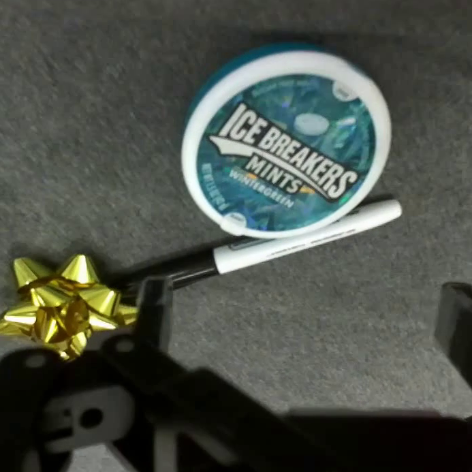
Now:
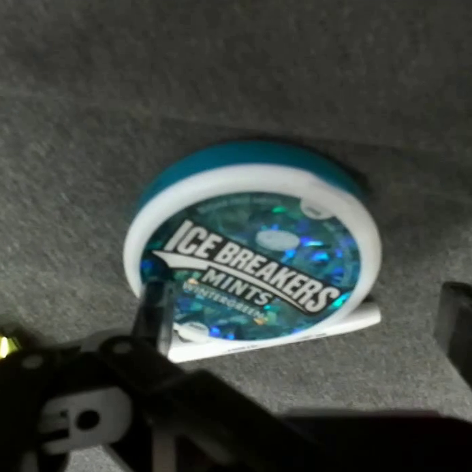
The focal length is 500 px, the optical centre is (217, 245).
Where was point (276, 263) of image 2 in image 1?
[308, 149]
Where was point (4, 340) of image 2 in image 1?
[82, 259]
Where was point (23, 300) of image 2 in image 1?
[95, 224]
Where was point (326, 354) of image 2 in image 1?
[357, 261]
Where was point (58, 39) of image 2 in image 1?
out of view
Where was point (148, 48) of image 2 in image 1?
out of view
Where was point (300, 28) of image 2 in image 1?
out of view
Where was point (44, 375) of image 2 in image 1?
on the gripper
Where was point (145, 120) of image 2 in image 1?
[197, 37]
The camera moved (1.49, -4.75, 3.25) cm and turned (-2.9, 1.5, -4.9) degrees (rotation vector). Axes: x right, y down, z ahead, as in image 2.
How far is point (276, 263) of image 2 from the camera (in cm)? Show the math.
Match in image 1: (308, 149)
Lens distortion: small
With the camera's turn undone = (308, 149) rotated by (2.9, -1.5, 4.9) degrees = (304, 131)
Disparity in y = 131 − 263 = -132 px
Pixels from centre = 131 − 245 = -114 px
Depth = (focal length × move down − pixels from centre × move ahead) / disparity = (500 × (-4.75) − (-114) × 3.25) / (-132) = (-2375 − (-370.5)) / (-132) = -2004.5 / (-132) = 15.2 cm
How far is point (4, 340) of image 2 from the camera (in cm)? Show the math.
Match in image 1: (82, 259)
Lens distortion: small
With the camera's turn undone = (82, 259) rotated by (2.9, -1.5, 4.9) degrees = (68, 221)
Disparity in y = 221 − 340 = -119 px
Pixels from centre = 221 − 245 = -24 px
Depth = (focal length × move down − pixels from centre × move ahead) / disparity = (500 × (-4.75) − (-24) × 3.25) / (-119) = (-2375 − (-78)) / (-119) = -2297 / (-119) = 19.3 cm
